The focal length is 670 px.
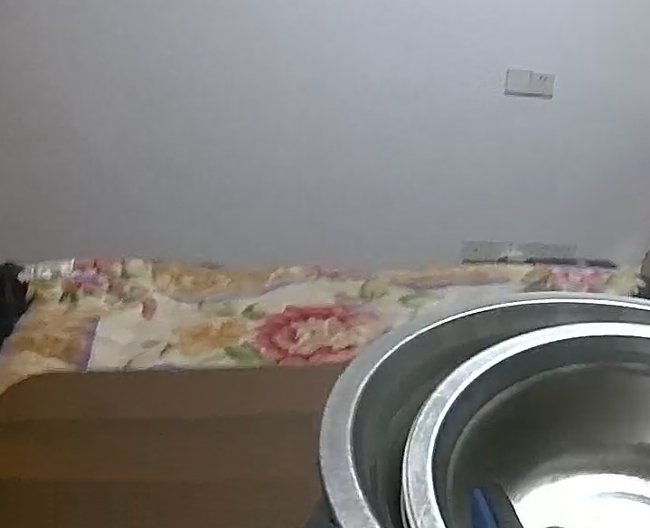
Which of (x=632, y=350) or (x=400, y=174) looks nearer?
(x=632, y=350)

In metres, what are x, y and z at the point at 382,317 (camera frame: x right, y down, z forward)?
(0.117, 0.109, 1.362)

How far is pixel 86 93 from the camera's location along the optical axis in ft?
6.96

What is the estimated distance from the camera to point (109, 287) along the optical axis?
1384 millimetres

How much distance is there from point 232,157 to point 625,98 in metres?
1.38

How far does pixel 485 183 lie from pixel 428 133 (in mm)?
266

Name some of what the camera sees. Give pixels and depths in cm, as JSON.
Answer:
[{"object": "dark wooden table", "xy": [142, 447], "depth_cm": 46.9}]

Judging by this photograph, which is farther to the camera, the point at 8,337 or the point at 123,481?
the point at 8,337

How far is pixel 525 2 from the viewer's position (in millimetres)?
2087

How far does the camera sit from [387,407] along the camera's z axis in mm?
177

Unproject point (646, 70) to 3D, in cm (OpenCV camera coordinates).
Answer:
(112.7, -73.0, 216.4)

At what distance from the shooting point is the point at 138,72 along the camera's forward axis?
2.11 metres

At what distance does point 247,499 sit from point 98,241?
2021mm

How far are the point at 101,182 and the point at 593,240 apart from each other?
69.70 inches

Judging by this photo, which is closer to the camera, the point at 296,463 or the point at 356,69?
the point at 296,463

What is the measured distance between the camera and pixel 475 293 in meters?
1.48

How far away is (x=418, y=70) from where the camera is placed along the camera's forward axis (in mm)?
2152

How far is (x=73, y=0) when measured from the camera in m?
2.02
